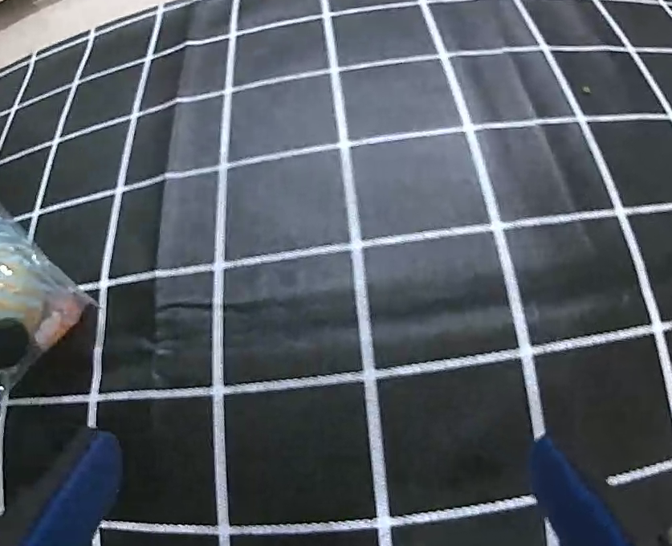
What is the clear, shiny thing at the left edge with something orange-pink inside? A clear plastic bag or package
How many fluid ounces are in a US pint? 16 fluid ounces
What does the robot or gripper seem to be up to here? The open gripper is held over a surface near a plastic bag, perhaps about to pick something up.
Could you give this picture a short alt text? Blue gripper tips above a dark checked surface
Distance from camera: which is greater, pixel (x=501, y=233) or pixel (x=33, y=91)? pixel (x=33, y=91)
